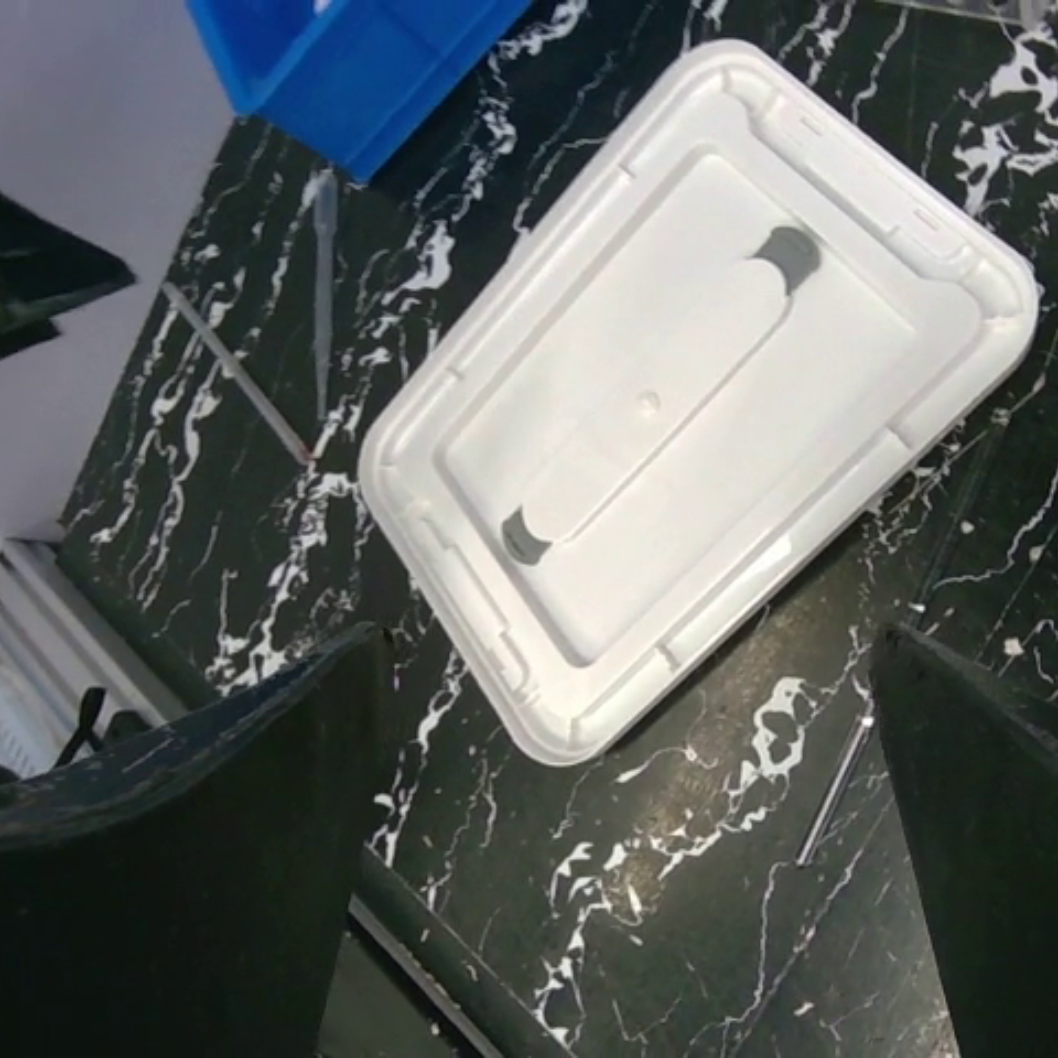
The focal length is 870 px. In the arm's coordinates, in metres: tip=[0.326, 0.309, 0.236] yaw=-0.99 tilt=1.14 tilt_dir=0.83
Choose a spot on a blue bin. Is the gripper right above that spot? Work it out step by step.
Blue bin: at (351, 76)
Where the gripper would land: (909, 686)
Gap right in the picture ≈ -0.248 m
Gap up in the picture ≈ 0.322 m
Picture right, in the arm's axes = (cos(yaw), sin(yaw)) = (cos(-0.99), sin(-0.99)) = (0.549, -0.836)
Picture up, in the arm's axes = (-sin(yaw), cos(yaw)) = (0.836, 0.549)
Move = gap right × picture right + gap up × picture up = -0.248 × (0.549, -0.836) + 0.322 × (0.836, 0.549) = (0.133, 0.384) m
Goal = tip + move = (0.326, 0.309) + (0.133, 0.384) = (0.459, 0.693) m
Distance to move = √(0.133² + 0.384²) = 0.406 m
Lined up (within 0.02 m)? 0.406 ≥ 0.02, so no
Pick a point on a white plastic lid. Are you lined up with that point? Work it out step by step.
White plastic lid: at (748, 318)
Where the gripper would land: (909, 686)
Gap right in the picture ≈ -0.056 m
Gap up in the picture ≈ 0.163 m
Picture right, in the arm's axes = (cos(yaw), sin(yaw)) = (cos(-0.99), sin(-0.99)) = (0.549, -0.836)
Picture up, in the arm's axes = (-sin(yaw), cos(yaw)) = (0.836, 0.549)
Move = gap right × picture right + gap up × picture up = -0.056 × (0.549, -0.836) + 0.163 × (0.836, 0.549) = (0.106, 0.136) m
Goal = tip + move = (0.326, 0.309) + (0.106, 0.136) = (0.432, 0.445) m
Distance to move = √(0.106² + 0.136²) = 0.172 m
Lined up (within 0.02 m)? 0.172 ≥ 0.02, so no
